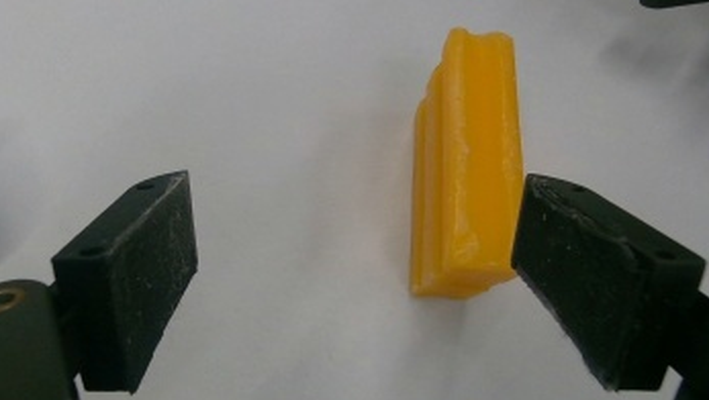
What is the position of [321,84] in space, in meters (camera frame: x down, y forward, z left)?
(-0.067, 0.258, 0.019)

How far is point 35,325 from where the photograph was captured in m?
0.061

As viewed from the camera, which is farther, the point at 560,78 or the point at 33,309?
the point at 560,78

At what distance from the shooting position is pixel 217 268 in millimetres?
213

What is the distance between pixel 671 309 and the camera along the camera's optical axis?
0.240 ft

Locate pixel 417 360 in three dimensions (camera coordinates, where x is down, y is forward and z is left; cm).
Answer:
(7.5, 20.7, -2.9)

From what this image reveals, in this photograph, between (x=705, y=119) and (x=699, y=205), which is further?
(x=705, y=119)

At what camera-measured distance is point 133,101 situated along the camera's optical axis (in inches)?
9.62

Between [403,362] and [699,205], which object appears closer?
[403,362]

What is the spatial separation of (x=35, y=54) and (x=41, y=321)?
10.22 inches

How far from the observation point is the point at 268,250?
8.63 inches

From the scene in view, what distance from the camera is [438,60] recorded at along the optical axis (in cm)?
27.2

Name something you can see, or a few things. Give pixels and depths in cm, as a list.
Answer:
- orange block [468,164]: 17.2 cm

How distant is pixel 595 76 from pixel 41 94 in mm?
328

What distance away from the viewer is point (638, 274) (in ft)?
0.239

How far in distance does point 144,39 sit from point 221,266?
0.152 m

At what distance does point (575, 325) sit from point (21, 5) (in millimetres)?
340

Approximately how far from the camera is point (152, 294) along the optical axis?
0.271 ft
